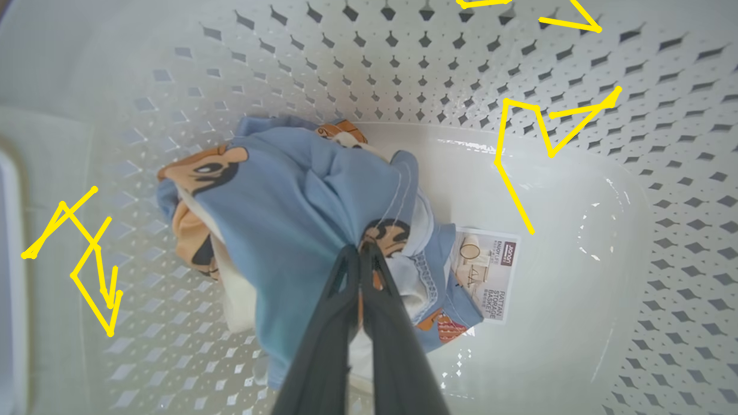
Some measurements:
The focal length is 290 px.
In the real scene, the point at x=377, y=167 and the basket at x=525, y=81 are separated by 6.5cm, point to point.
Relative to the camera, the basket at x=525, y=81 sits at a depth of 11.1cm.
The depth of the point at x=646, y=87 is 9.5cm.
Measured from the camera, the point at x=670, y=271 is 15.0cm away.
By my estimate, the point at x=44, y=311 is 9.3cm from the camera.
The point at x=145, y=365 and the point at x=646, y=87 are 22.8cm apart.
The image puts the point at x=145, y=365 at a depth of 13.2cm.
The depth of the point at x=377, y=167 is 11.5cm.
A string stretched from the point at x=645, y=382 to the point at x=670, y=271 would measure 6.1cm.
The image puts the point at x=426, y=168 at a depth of 18.0cm.
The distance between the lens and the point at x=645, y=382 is 15.3cm.
